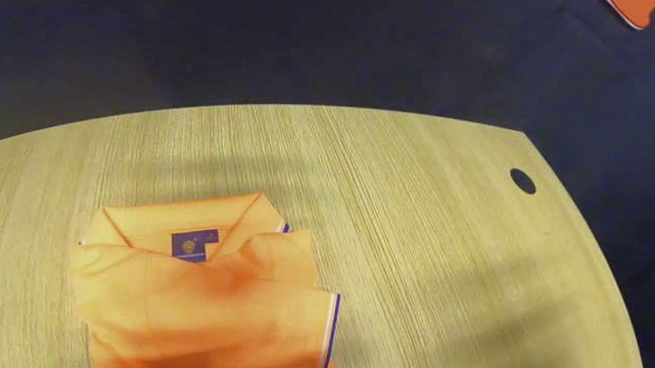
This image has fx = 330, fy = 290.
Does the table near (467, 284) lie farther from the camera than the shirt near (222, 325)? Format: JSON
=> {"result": true}
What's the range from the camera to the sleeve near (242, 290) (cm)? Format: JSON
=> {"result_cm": 23.4}
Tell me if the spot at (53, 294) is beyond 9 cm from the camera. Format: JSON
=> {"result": true}
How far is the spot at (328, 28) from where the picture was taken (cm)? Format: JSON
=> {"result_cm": 31.2}
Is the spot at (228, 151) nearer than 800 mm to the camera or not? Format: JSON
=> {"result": true}
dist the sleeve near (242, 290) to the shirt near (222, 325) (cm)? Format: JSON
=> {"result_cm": 3.5}
